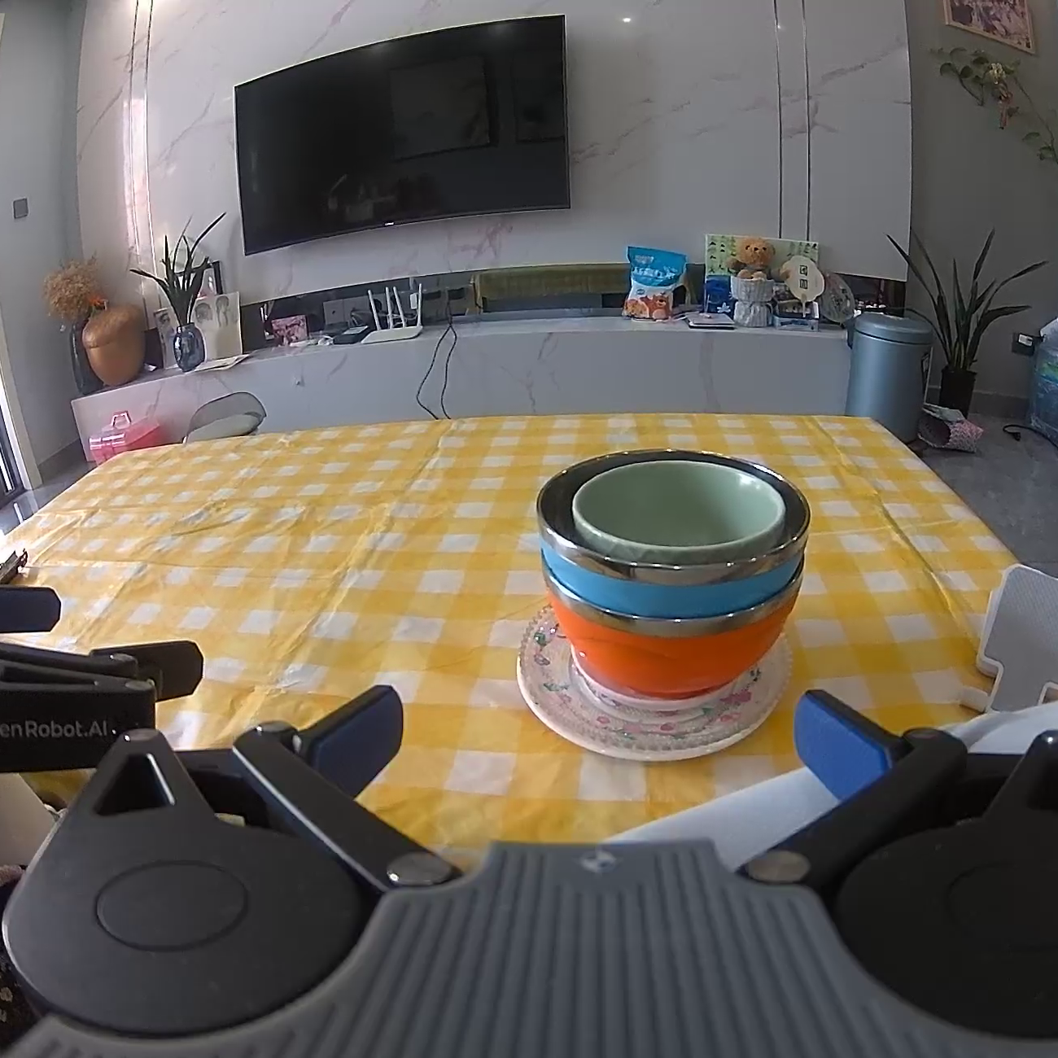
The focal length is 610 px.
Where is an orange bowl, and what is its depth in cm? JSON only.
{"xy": [635, 662], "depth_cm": 26.3}
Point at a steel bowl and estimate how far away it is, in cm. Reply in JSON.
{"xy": [558, 534], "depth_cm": 25.9}
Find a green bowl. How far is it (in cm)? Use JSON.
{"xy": [671, 512], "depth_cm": 31.2}
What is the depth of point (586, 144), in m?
1.690
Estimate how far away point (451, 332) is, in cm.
183.4
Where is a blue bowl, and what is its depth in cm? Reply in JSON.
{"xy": [612, 592], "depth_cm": 24.7}
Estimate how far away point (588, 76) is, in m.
1.561
